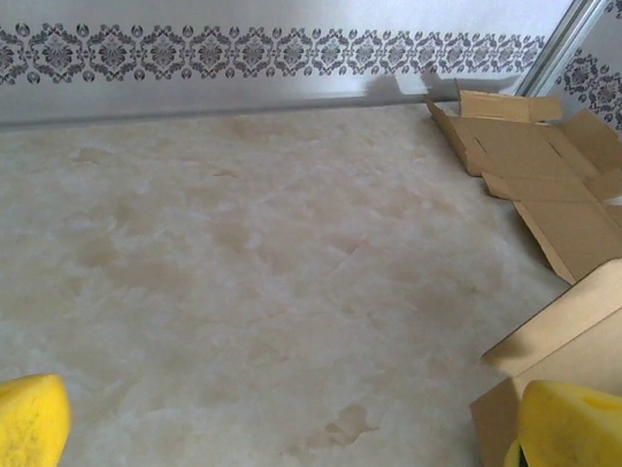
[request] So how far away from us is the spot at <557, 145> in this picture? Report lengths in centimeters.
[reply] 77.0 cm
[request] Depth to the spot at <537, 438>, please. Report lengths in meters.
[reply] 0.090 m
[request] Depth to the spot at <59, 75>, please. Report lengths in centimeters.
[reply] 51.5 cm
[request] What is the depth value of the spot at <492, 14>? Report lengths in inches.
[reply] 28.8 in
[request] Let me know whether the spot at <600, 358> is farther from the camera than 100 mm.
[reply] yes
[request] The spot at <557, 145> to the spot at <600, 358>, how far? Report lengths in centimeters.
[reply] 56.1 cm
